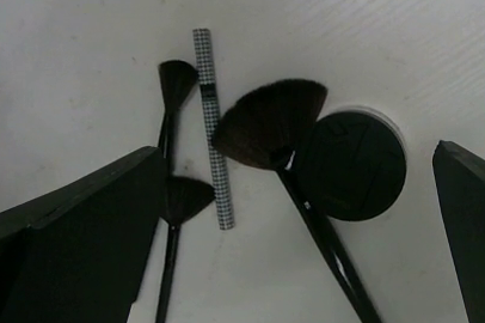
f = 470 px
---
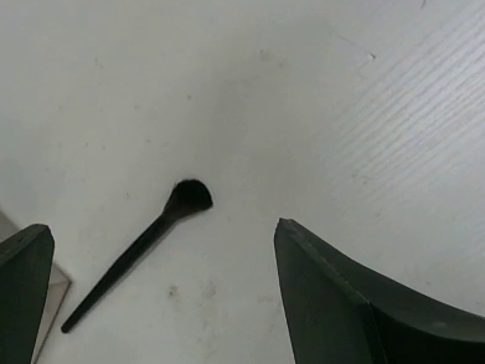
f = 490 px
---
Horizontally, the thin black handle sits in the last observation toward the left.
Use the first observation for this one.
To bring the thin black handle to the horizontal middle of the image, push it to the left.
